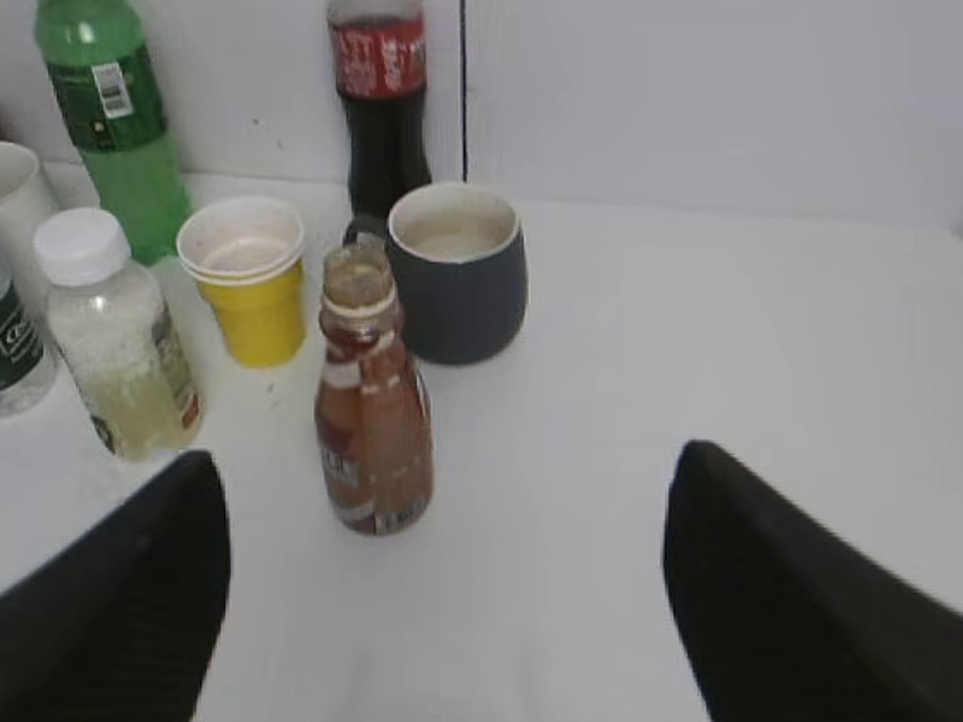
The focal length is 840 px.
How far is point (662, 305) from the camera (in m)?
0.553
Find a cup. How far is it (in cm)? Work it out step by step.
Pixel: (242, 245)
Edges: (241, 199), (241, 364)
Span in pixels = 364 − 199 = 165 px
Actual span ≈ 10.0 cm
Depth = focal length × actual span / span in pixels = 840 × 10.0 / 165 = 50.9 cm
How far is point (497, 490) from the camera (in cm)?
45.2
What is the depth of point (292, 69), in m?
0.598
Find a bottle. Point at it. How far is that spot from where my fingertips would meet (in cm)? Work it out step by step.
Where the fingertips would meet: at (450, 513), depth ≈ 12.1 cm
Bottle: at (88, 35), depth ≈ 48.1 cm
Forward = object depth − fingertip depth = 48.1 − 12.1 = 36.0 cm
Right of the fingertips ≈ -20.7 cm
Down from the fingertips ≈ -19.5 cm
Straight-line distance = √(forward² + right² + down²) = √(36.0² + (-20.7)² + (-19.5)²) = 45.9 cm
